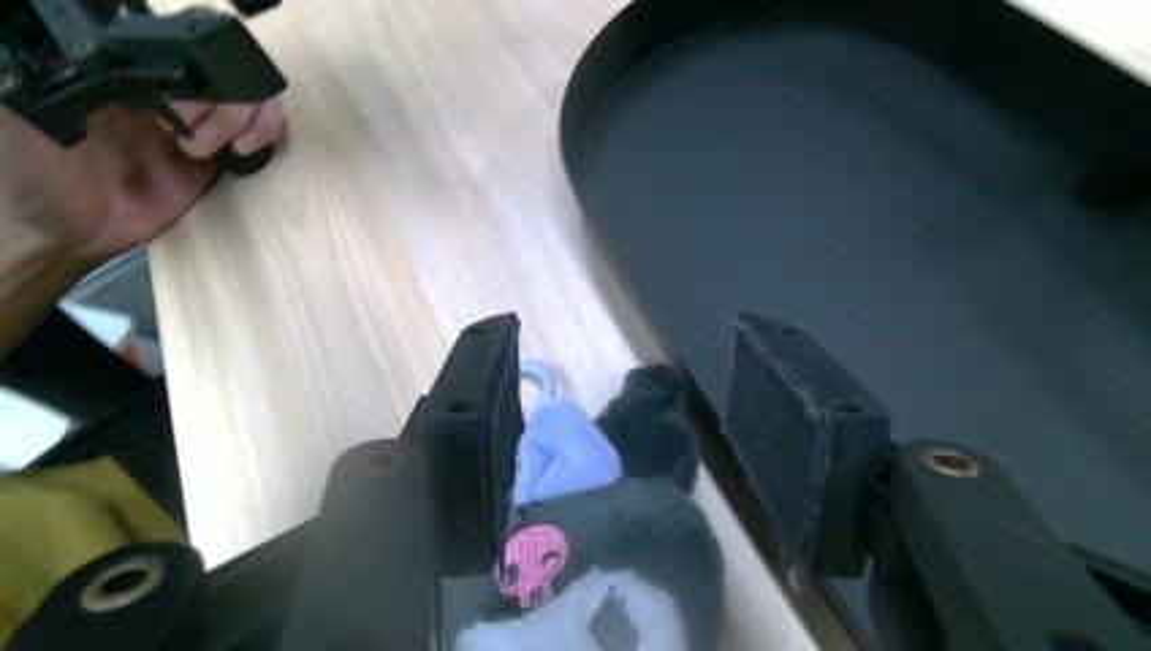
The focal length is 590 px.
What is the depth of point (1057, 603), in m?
0.048
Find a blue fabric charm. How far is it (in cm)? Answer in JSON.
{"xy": [568, 457], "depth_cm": 14.4}
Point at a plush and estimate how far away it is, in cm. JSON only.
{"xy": [606, 584], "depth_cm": 13.0}
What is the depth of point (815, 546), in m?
0.074
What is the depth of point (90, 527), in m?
0.267
